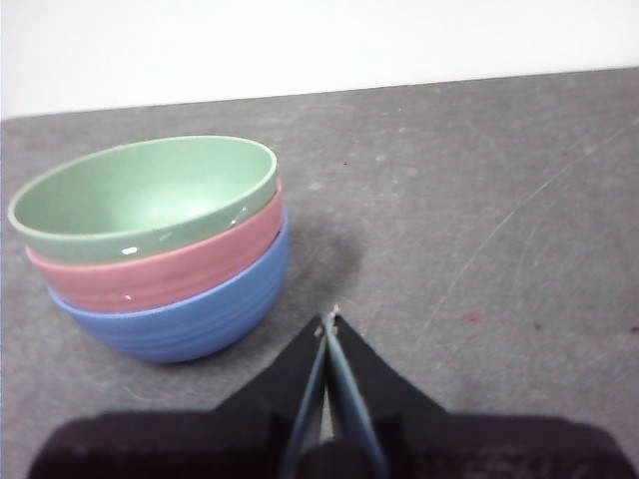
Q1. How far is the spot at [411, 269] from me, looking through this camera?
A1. 337 mm

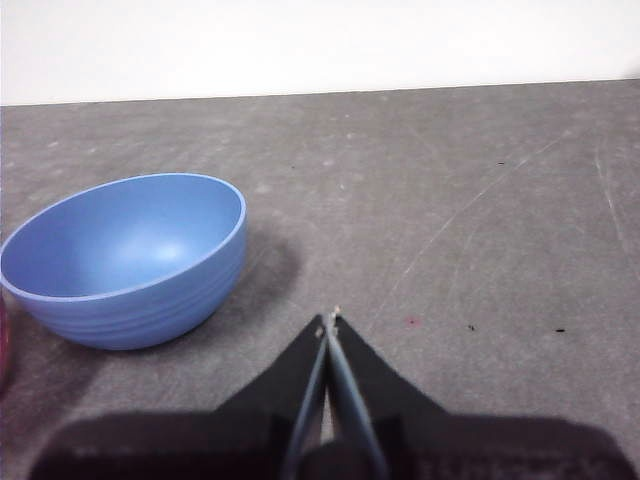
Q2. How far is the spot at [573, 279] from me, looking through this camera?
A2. 317 mm

